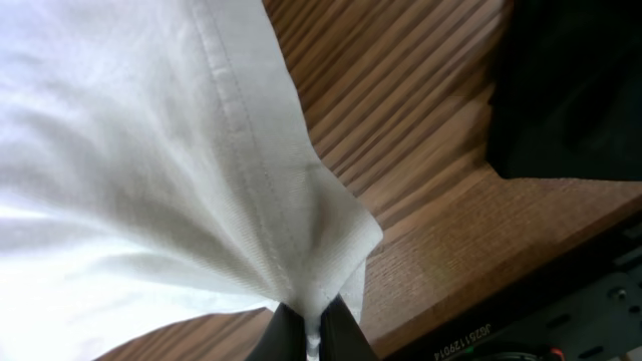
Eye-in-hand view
I want the one farther from the camera, the point at (x=361, y=67) or the point at (x=94, y=310).
point at (x=94, y=310)
what is distance between the point at (x=188, y=73) and the point at (x=113, y=145)
Use millimeters. Leave out the unit.
69
Looking at this photo, is the point at (x=260, y=112) or the point at (x=91, y=331) farther from where the picture was taken?
point at (x=91, y=331)
Which of these is closer to the viewer: the point at (x=188, y=73) or the point at (x=421, y=321)?
point at (x=188, y=73)
Depth reading at the point at (x=113, y=145), in millimeters? Leave out the unit.
195
